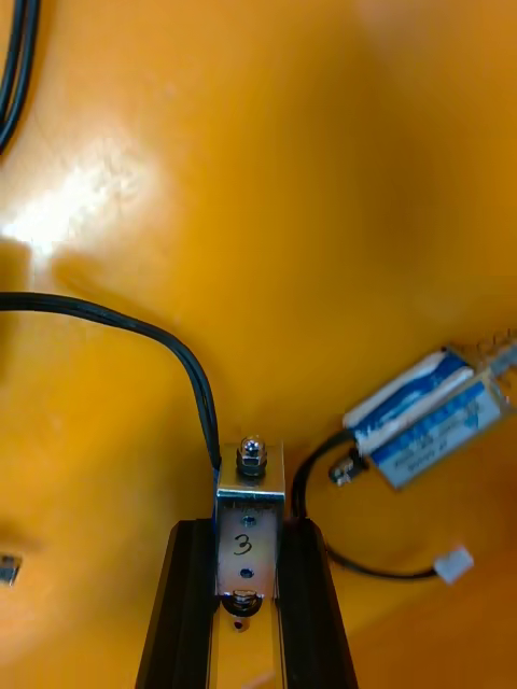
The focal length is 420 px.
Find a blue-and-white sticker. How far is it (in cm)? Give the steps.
Position in the image: (424, 444)
Endpoints: (382, 472), (491, 397)
Apparent span = √((491 - 382)² + (472 - 397)²) = 132 px
Real span ≈ 2.6 cm
Depth = focal length · real span / apparent span = 420 · 2.6 / 132 = 8.3 cm
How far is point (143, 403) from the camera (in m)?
0.093
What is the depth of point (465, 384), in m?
0.081
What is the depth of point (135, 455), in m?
0.097
